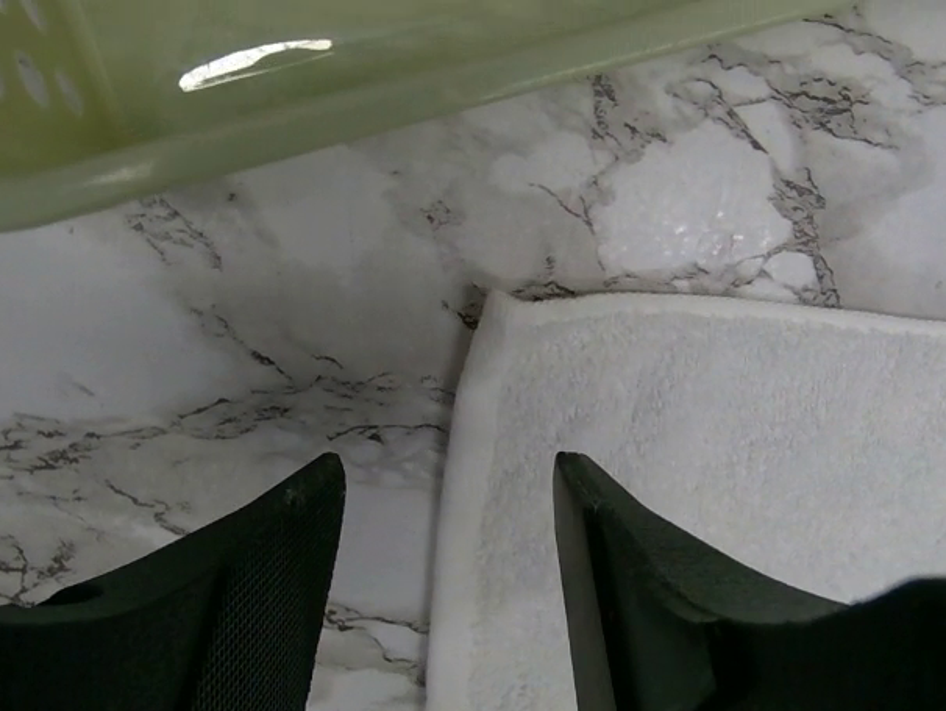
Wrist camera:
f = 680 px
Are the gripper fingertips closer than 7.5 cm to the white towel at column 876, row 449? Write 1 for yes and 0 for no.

0

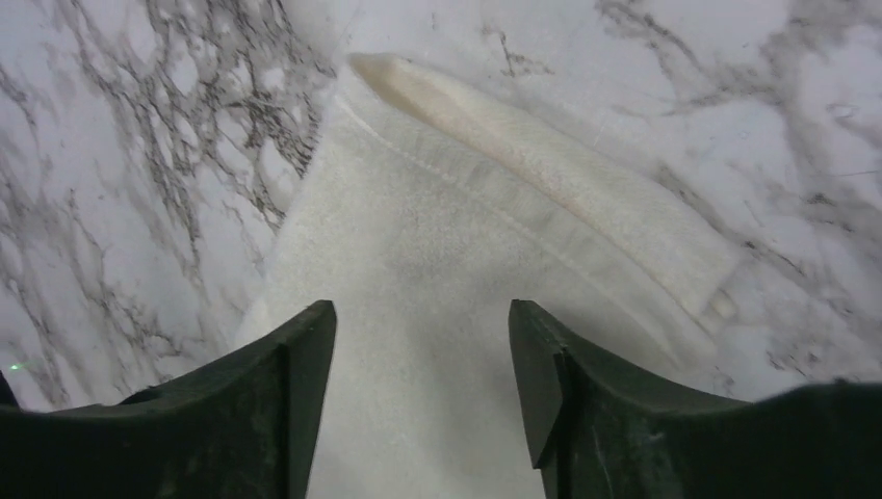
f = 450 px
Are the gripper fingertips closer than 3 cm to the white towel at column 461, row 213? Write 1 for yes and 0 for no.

0

